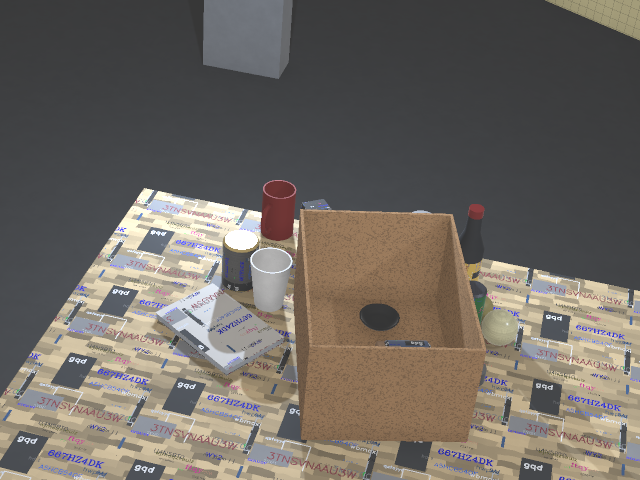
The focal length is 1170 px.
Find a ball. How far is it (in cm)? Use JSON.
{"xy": [499, 327], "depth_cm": 228.5}
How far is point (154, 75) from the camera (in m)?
4.59
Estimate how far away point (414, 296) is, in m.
2.41
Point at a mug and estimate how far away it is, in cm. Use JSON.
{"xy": [278, 210], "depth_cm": 250.8}
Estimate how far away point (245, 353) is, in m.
2.23
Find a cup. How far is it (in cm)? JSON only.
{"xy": [270, 277], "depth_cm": 229.4}
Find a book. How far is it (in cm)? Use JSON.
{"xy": [219, 328], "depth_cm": 228.7}
